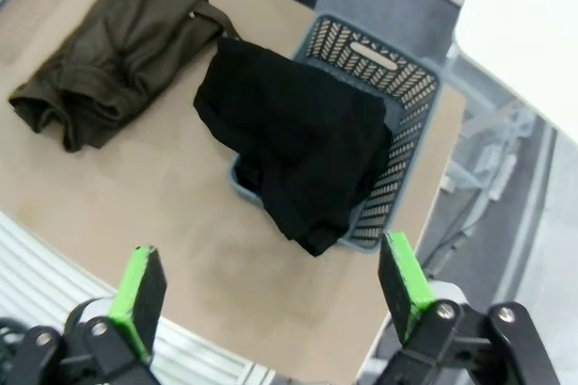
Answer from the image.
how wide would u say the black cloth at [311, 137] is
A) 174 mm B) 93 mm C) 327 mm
A)
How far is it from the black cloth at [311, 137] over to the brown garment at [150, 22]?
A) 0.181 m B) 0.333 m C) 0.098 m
B)
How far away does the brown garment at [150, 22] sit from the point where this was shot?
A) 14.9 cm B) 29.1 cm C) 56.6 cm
C)
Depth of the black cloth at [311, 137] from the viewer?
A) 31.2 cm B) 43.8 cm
B)
